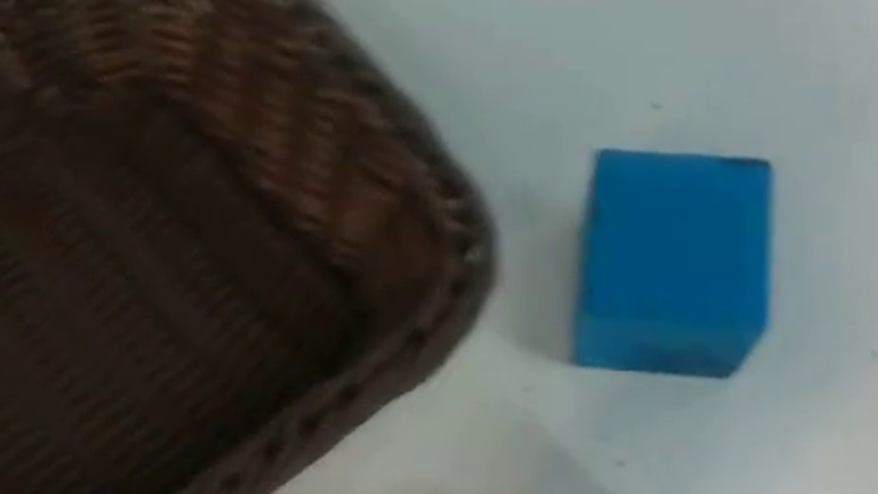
[INFO] the blue cube near (674, 277) width across: 4.8 centimeters
[INFO] closest between the basket near (140, 239) and the blue cube near (674, 277): The blue cube
